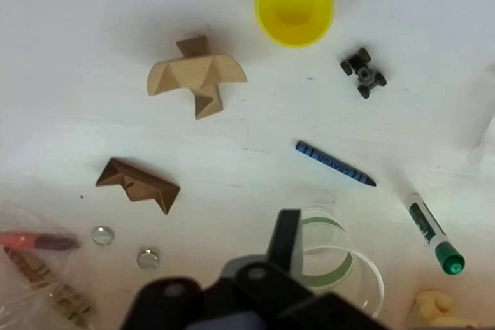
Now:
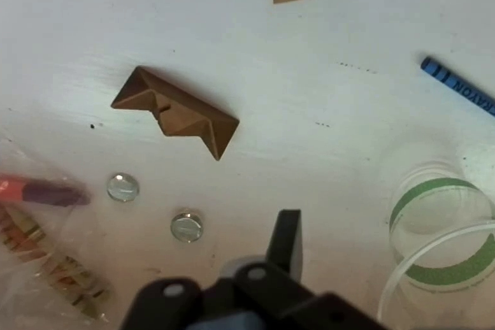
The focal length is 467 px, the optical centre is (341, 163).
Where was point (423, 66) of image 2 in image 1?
[297, 147]
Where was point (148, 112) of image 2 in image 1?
[120, 186]
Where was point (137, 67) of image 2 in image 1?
[111, 159]
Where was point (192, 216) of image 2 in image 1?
[151, 252]
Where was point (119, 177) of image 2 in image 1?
[100, 229]
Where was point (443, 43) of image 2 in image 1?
[308, 132]
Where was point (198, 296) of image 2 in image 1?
on the gripper
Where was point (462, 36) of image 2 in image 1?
[319, 128]
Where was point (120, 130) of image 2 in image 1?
[101, 198]
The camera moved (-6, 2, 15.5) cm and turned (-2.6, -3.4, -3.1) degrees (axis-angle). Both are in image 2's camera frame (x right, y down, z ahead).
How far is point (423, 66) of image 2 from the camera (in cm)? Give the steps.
In image 1: (297, 147)
Lens distortion: small
Corrected for the turn = (297, 147) rotated by (2.6, 3.4, 3.1) degrees = (326, 124)
Shift in x = 326 − 423 = -97 px
Pixels from centre = 326 − 341 = -15 px
Depth = (focal length × move right − pixels from centre × move ahead) ÷ shift = (467 × (-6) − (-15) × 15.5) ÷ (-97) = (-2802 − (-232.5)) ÷ (-97) = -2569.5 ÷ (-97) = 26.5 cm
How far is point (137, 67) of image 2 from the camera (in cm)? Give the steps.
In image 1: (111, 159)
Lens distortion: small
Corrected for the turn = (111, 159) rotated by (2.6, 3.4, 3.1) degrees = (145, 127)
Shift in y = 127 − 67 = 60 px
Pixels from centre = 127 − 163 = -36 px
Depth = (focal length × move down − pixels from centre × move ahead) ÷ shift = (467 × 2 − (-36) × 15.5) ÷ 60 = (934 − (-558)) ÷ 60 = 1492 ÷ 60 = 24.9 cm
